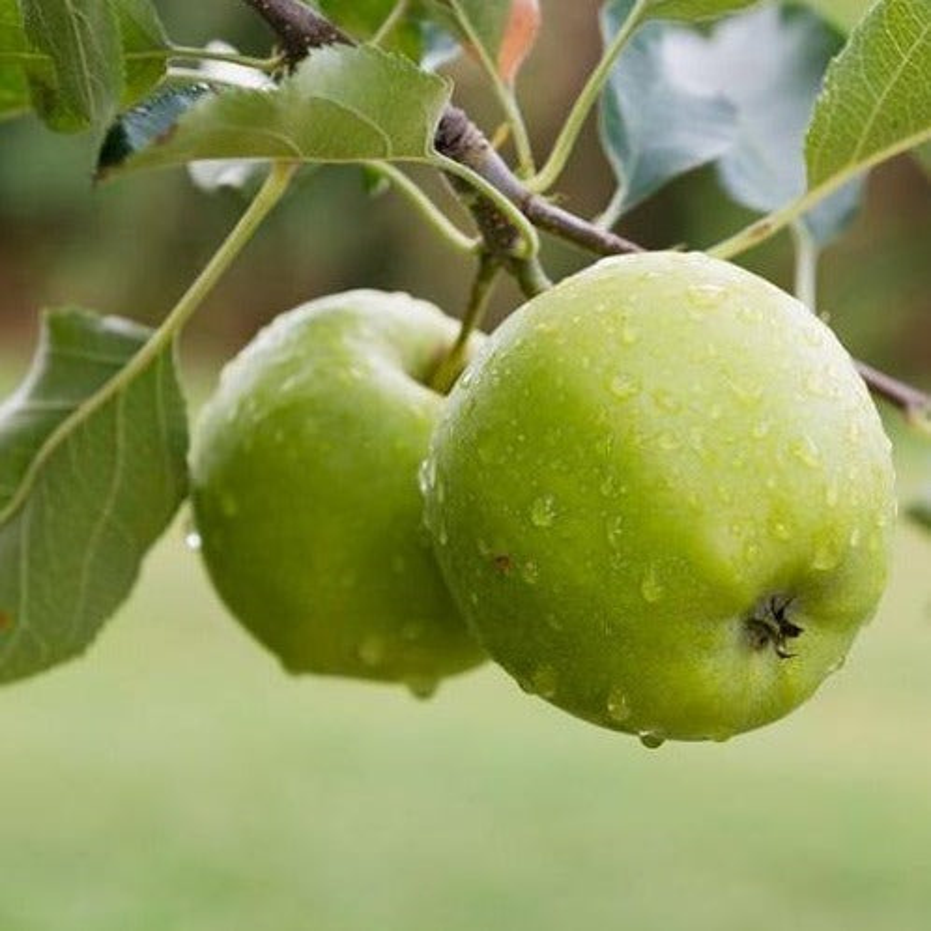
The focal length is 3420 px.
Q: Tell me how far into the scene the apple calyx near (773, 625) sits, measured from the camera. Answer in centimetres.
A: The apple calyx near (773, 625) sits about 52.0cm away.
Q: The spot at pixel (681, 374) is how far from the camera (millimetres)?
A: 505mm, roughly.
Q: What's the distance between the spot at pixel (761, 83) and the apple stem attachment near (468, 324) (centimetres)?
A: That's roughly 17.2cm.
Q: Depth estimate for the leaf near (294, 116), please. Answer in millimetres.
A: The camera is 485mm from the leaf near (294, 116).
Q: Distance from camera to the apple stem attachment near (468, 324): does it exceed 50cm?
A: Yes.
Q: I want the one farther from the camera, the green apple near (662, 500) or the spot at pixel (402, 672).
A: It's the spot at pixel (402, 672).
